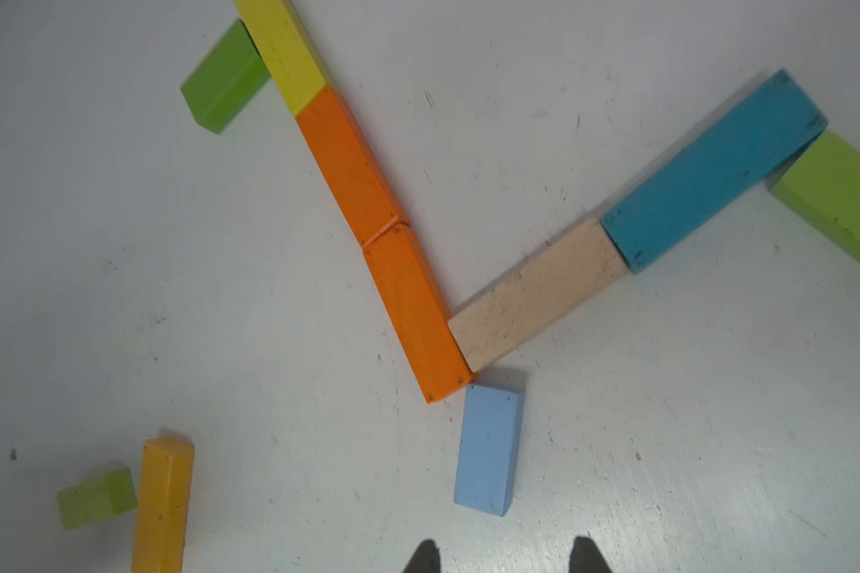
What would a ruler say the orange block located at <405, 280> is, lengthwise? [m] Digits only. 0.086
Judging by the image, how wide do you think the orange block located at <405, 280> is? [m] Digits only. 0.030
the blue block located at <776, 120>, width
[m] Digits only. 0.028
